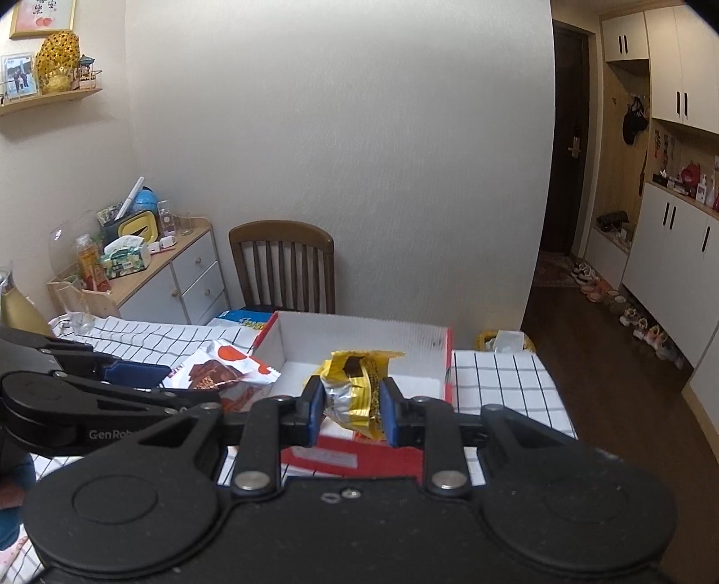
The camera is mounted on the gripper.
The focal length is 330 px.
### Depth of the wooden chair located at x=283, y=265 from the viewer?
126.5 cm

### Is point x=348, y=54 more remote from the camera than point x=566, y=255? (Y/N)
N

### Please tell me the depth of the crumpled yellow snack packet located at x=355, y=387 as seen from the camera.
14.4 cm

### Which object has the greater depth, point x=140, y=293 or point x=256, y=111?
point x=256, y=111

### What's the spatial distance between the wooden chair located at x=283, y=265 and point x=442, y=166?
69.0 cm

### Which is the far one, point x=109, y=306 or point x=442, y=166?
point x=442, y=166

